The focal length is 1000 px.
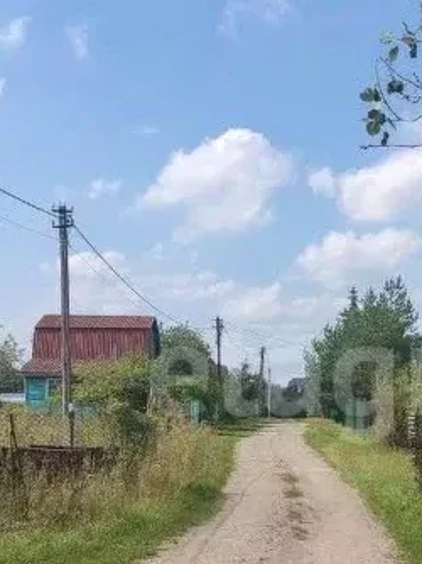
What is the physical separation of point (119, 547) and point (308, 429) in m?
39.1

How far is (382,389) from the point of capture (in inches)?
1331

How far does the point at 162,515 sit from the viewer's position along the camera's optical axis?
14166 millimetres

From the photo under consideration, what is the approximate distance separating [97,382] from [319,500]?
1309cm

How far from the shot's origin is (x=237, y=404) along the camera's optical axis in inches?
2575

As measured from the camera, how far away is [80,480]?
1435cm

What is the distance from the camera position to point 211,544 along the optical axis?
1238cm

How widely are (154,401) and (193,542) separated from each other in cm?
1693

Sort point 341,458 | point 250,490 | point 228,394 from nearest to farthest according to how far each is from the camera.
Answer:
point 250,490 → point 341,458 → point 228,394

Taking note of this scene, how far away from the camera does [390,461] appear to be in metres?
23.7

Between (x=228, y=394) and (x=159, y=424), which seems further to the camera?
(x=228, y=394)

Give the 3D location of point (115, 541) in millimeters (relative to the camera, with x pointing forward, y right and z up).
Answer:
(12019, -1165, -3161)

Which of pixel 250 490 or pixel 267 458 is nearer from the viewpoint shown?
pixel 250 490

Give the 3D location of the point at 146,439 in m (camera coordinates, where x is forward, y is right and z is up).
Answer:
(19.10, -1.25, -3.04)

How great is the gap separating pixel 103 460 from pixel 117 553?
457 centimetres

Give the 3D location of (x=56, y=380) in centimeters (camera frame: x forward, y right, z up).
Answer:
(4951, -757, -491)

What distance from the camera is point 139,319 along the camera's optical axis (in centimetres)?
5923

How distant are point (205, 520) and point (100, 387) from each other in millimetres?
13471

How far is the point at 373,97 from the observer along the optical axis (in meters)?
4.98

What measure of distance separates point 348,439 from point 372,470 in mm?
13267

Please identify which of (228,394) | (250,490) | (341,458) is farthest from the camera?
(228,394)

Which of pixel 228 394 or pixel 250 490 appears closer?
pixel 250 490

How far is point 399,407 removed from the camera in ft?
97.5
